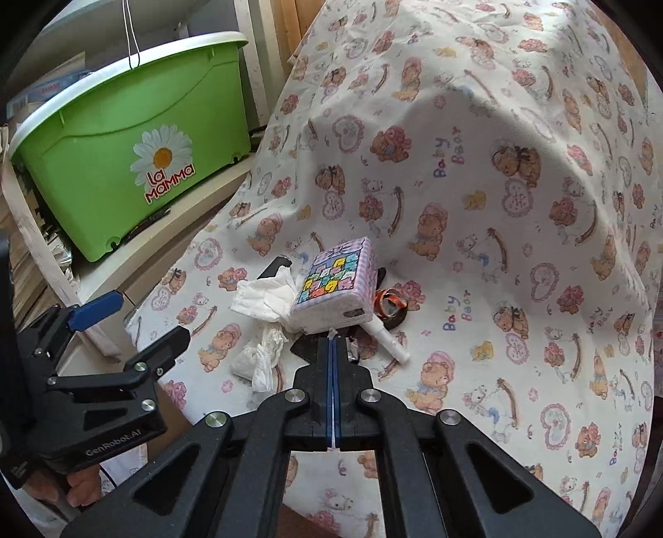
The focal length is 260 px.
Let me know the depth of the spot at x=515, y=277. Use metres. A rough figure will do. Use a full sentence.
From where the picture was taken, the spot at x=515, y=277 is about 0.17 m away.

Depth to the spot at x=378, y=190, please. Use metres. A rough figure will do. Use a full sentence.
The camera sees the spot at x=378, y=190 at a depth of 0.20 m.

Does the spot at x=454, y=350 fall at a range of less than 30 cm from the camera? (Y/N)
Y

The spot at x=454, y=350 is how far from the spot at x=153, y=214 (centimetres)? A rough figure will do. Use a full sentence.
The straight-line distance between the spot at x=153, y=214 and the spot at x=454, y=350 is 45 cm.

